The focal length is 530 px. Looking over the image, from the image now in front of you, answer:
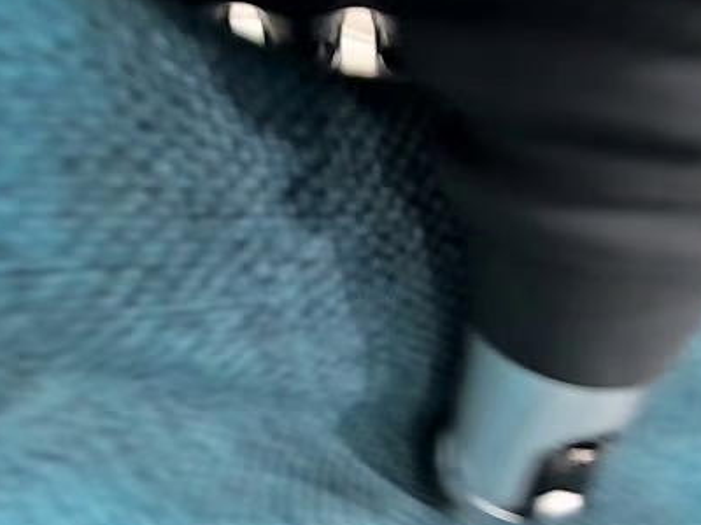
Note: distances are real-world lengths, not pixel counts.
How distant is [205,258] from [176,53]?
0.096ft

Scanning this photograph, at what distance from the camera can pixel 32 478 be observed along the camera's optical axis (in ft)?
0.229

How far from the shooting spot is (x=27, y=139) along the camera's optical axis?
73mm

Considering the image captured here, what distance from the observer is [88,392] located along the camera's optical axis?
7.4 cm

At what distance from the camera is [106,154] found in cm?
7.5

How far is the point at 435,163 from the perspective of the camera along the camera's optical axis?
7.0 centimetres

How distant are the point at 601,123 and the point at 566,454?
0.165ft

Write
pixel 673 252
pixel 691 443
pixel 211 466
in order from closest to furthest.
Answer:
pixel 673 252
pixel 211 466
pixel 691 443

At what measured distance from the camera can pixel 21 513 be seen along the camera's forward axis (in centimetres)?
6.9

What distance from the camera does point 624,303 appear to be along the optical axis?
62 millimetres

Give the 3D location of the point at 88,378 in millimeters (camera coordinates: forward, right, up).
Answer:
(74, -36, -16)

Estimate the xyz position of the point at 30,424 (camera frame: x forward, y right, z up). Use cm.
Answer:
(7.1, -4.2, -2.1)

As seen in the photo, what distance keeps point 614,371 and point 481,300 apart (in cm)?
2.0

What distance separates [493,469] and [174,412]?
50 millimetres

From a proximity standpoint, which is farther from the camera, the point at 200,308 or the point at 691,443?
the point at 691,443

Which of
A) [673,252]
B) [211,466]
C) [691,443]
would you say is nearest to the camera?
[673,252]

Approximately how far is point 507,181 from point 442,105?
13mm

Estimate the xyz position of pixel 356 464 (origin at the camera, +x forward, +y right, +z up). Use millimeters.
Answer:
(87, 1, -34)

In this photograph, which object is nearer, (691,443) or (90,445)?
(90,445)

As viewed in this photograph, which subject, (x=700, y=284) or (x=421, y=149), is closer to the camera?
(x=700, y=284)

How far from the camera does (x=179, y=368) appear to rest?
0.253ft

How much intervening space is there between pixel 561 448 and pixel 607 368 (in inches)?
0.65

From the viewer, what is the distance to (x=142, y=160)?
0.076 metres
